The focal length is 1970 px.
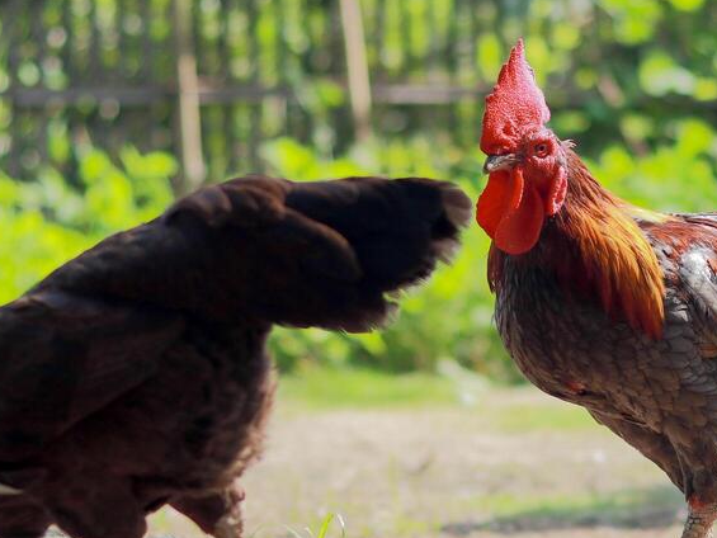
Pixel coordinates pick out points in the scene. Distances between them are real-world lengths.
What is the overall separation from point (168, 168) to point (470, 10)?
2.06 meters

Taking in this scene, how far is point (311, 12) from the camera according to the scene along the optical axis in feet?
36.9

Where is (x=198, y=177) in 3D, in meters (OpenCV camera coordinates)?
(-0.85, -0.49, 10.67)

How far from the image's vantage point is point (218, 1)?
11077mm

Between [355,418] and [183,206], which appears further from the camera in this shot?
[355,418]

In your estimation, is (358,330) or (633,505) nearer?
(358,330)

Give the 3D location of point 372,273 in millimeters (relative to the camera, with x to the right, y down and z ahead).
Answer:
(27, 8, 3677)

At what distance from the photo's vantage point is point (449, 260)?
149 inches

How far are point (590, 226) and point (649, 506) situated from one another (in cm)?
240

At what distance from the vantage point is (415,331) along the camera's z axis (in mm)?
9217

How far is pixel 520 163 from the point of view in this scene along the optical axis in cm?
405

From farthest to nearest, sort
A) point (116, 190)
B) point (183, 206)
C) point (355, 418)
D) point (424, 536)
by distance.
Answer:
point (116, 190) → point (355, 418) → point (424, 536) → point (183, 206)

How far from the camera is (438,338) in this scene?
922 cm

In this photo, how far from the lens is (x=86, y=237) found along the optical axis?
9.63 meters

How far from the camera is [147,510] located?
3.87 metres

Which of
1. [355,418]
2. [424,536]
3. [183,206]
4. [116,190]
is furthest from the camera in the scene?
[116,190]

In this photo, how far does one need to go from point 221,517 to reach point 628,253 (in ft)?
3.26

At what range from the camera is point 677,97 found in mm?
11132

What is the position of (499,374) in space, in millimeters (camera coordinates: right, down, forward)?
(659, 497, 9227)

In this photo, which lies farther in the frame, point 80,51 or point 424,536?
point 80,51

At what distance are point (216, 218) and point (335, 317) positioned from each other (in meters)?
0.29

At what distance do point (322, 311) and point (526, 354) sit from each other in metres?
0.67

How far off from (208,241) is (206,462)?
42 cm
